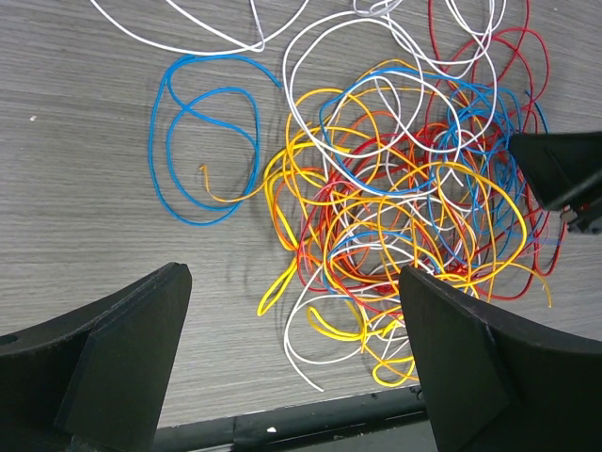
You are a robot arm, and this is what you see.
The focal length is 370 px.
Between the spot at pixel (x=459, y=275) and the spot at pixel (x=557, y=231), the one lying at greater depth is the spot at pixel (x=557, y=231).
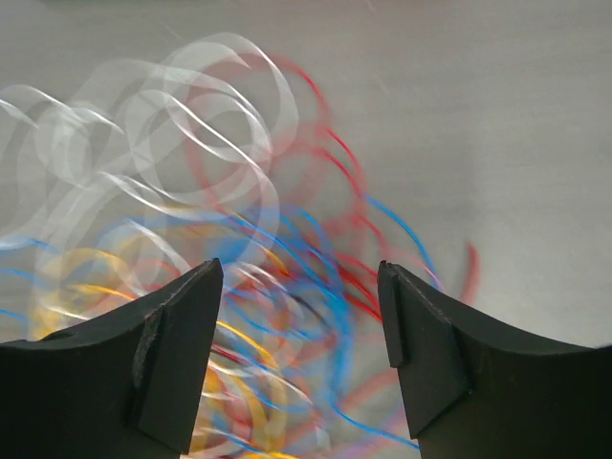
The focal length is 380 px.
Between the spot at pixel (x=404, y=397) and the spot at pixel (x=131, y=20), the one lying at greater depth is the spot at pixel (x=131, y=20).
